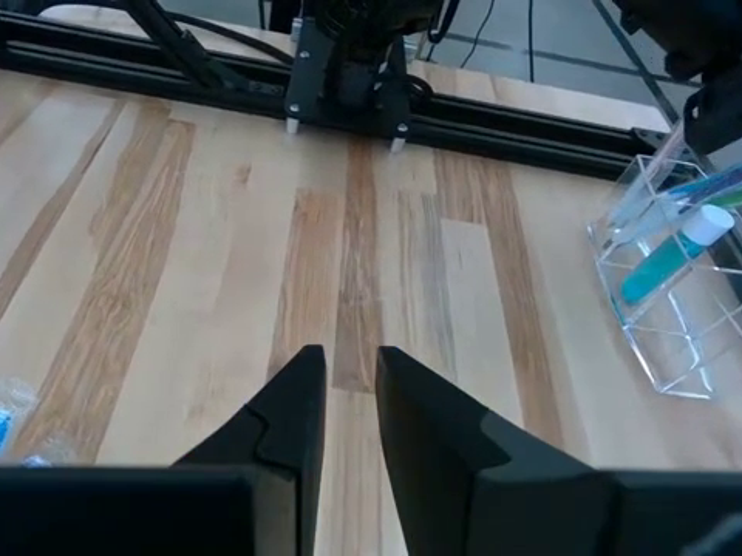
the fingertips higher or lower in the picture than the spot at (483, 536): higher
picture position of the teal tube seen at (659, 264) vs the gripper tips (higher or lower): higher
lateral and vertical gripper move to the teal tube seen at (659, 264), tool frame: right by 27 cm; down by 7 cm
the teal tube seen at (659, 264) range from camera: 39 cm
